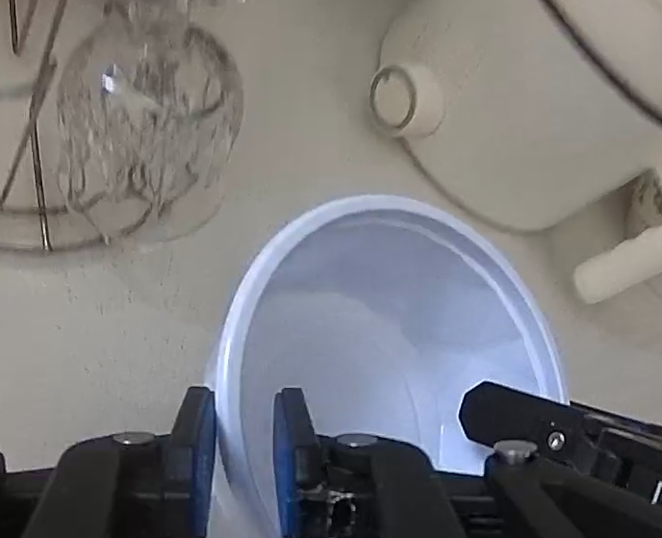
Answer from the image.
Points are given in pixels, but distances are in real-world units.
Prompt: Any idea how far point (70, 532) is from point (546, 489)?
Response: 0.063 m

Prompt: Determine whether the translucent white plastic bowl at (383, 327) is positioned at a distance of less than 0.28 m from the camera. (Y/N)
Response: Y

